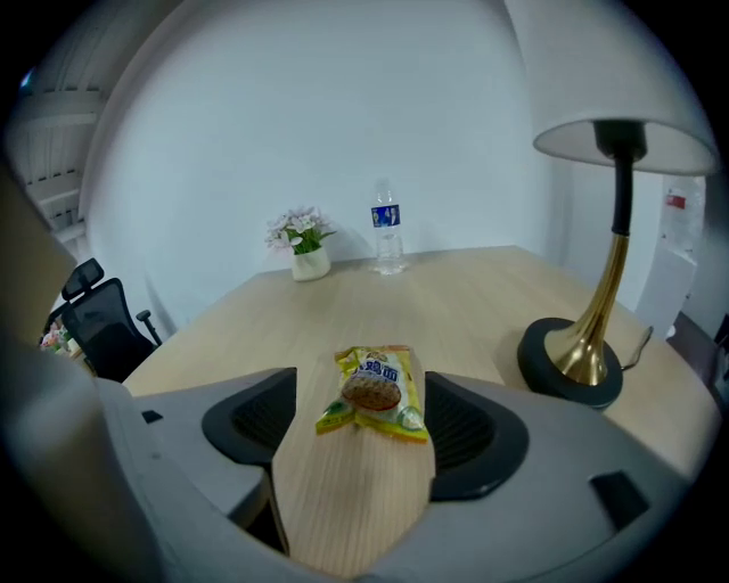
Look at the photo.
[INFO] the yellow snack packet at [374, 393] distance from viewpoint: 11.9 centimeters
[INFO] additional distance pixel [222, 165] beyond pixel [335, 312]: 13.9 centimeters
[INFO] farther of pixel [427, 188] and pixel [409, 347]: pixel [427, 188]
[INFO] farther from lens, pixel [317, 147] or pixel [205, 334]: pixel [317, 147]
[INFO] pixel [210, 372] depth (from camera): 19.0 centimeters
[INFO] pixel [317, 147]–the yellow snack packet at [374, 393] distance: 59.3 centimeters
